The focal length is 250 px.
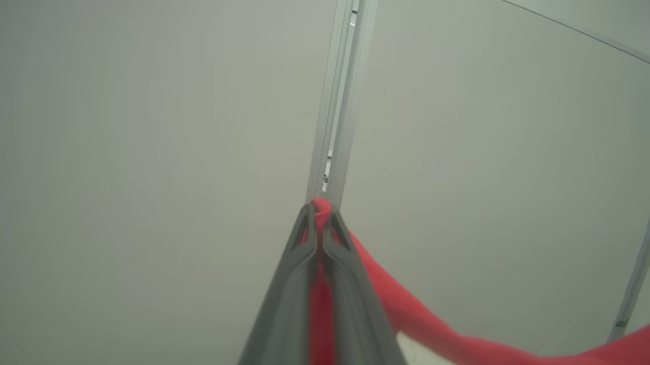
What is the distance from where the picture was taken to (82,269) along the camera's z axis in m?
0.44

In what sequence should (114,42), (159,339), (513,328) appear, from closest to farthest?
(114,42), (159,339), (513,328)

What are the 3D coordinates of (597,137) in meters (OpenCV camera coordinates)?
(0.634, -0.106, 0.566)

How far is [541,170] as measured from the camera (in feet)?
1.84

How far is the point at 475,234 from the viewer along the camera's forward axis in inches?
22.33

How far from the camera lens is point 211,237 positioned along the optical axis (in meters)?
0.48

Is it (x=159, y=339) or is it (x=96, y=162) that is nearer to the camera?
(x=96, y=162)

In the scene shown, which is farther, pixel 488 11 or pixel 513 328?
pixel 513 328

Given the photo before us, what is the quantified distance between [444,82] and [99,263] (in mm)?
739

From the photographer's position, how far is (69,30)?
39.0 centimetres

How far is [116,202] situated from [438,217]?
628mm

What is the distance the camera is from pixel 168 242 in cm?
46.8

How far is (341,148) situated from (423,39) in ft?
0.84

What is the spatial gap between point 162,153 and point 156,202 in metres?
0.09

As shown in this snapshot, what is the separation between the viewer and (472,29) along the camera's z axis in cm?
49.5

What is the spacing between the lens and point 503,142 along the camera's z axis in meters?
0.54

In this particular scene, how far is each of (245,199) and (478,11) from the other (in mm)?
577

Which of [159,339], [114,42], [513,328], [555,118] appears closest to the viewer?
[114,42]

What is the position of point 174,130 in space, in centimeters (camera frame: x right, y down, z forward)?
(-26.3, -9.2, 44.4)

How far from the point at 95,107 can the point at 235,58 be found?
248 mm

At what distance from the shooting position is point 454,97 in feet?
1.68

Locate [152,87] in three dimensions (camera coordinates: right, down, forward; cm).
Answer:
(-29.1, -16.1, 42.7)

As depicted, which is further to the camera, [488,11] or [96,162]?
[488,11]
